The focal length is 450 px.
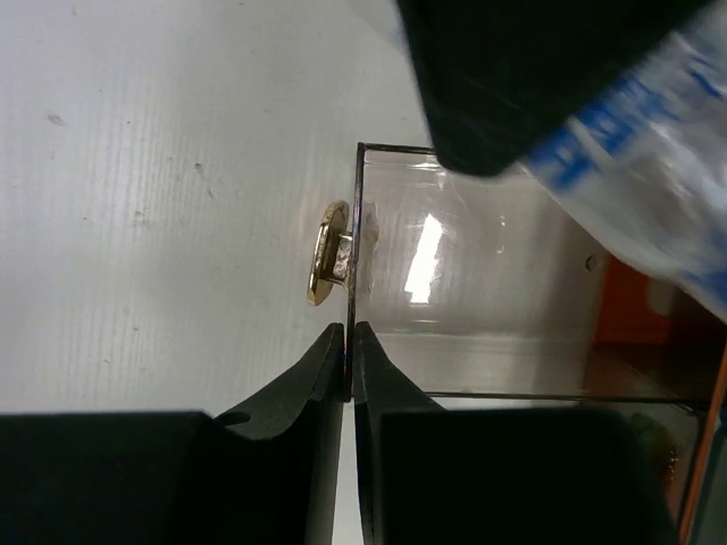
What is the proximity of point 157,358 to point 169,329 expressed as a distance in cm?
1.5

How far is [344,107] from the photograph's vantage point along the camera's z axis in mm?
190

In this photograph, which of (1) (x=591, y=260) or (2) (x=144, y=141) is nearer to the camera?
(2) (x=144, y=141)

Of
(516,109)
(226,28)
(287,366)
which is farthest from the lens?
(226,28)

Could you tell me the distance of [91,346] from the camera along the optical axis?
0.668 ft

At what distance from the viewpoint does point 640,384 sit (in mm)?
193

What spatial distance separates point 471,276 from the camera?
20.8cm

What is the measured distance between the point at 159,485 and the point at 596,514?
0.035 metres

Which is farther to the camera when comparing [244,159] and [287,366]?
[244,159]

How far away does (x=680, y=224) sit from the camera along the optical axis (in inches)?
2.62

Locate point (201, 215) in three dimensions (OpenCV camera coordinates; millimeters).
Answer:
(-72, -26, 195)

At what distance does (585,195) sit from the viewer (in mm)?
70

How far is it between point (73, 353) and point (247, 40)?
6.26 inches

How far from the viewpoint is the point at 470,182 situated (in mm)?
199

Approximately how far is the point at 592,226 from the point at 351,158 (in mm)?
136

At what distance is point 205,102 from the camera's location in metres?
0.186

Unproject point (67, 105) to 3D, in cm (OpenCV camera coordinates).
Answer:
(-12.3, -7.1, 18.3)

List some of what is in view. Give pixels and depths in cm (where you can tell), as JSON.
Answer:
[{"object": "bottle", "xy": [648, 170], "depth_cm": 6.4}, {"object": "clear drawer", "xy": [489, 283]}]
